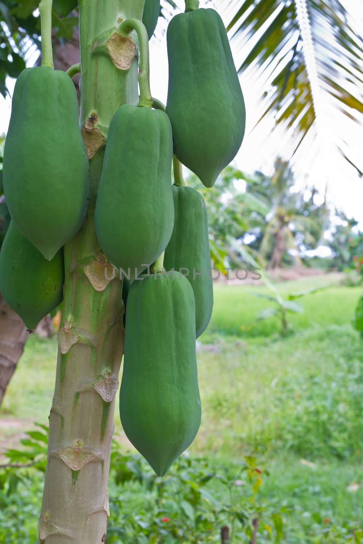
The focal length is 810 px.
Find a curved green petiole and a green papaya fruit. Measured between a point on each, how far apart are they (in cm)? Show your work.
Curved green petiole: at (144, 58), depth ≈ 99.5 cm
Green papaya fruit: at (160, 370), depth ≈ 94.4 cm
Gap across the image ≈ 38.0 cm
Depth gap = 99.5 - 94.4 = 5.1 cm
Distance = sqrt(gap across the image^2 + depth gap^2) = sqrt(38.0^2 + 5.1^2) = 38.3 cm
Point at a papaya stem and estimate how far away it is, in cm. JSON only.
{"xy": [175, 160], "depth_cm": 108.7}
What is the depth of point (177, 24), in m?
1.04
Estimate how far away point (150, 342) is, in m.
0.95
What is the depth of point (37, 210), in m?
0.93
